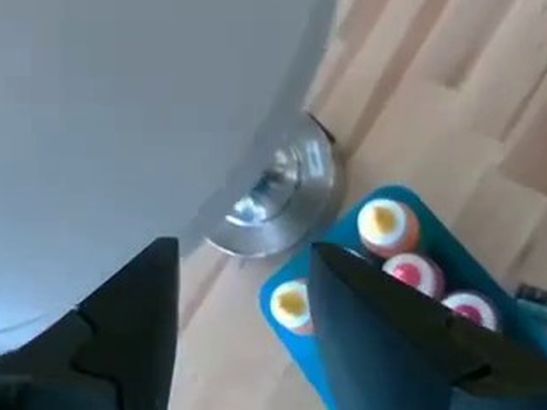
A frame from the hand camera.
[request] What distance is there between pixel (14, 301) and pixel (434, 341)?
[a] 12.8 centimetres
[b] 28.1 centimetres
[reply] a
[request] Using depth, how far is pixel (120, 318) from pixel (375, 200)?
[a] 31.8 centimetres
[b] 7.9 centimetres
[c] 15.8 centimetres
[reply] a
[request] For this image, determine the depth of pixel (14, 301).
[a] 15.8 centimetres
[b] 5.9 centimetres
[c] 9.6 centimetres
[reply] a
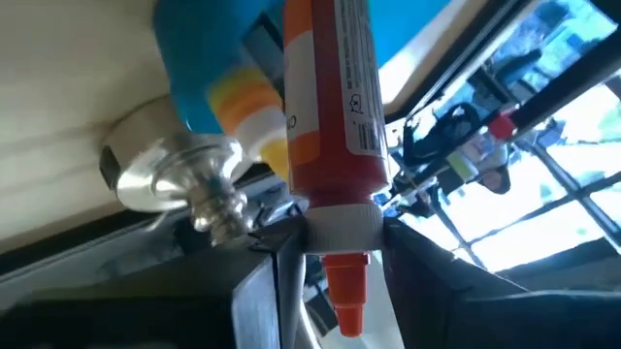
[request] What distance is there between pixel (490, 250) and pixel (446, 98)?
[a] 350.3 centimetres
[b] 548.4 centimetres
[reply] a
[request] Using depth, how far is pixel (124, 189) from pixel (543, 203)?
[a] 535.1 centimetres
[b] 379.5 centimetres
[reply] b
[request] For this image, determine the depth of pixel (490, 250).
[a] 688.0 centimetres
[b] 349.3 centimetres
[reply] b
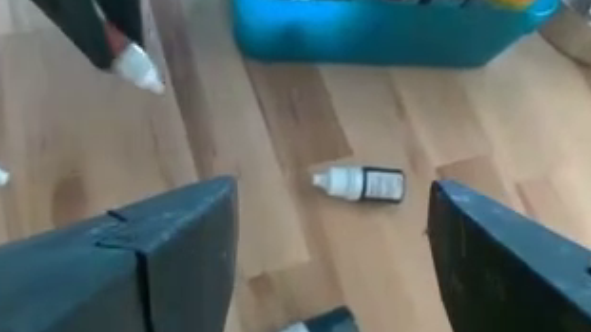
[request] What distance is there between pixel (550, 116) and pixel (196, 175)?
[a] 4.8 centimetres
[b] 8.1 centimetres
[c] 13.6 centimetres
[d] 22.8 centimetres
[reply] d
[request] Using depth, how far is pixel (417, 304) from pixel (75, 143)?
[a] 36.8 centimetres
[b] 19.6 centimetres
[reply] b
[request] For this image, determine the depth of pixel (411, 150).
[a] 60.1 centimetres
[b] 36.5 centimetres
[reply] b
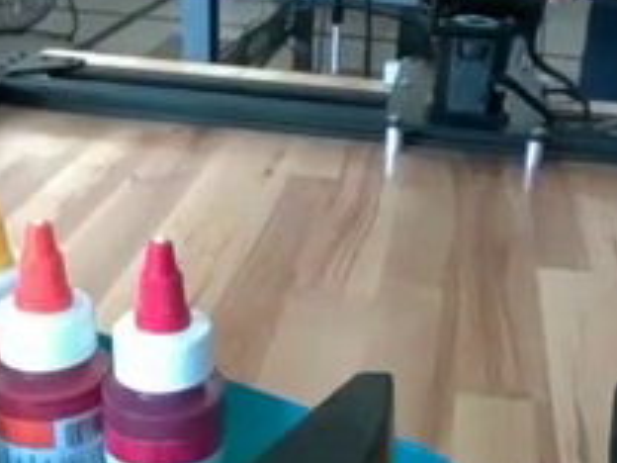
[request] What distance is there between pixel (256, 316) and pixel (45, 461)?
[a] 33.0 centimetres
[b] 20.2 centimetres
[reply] b
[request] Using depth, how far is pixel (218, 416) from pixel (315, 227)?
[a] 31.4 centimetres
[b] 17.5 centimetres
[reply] a
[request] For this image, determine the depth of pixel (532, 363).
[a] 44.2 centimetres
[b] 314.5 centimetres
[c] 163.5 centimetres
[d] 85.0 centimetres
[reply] a
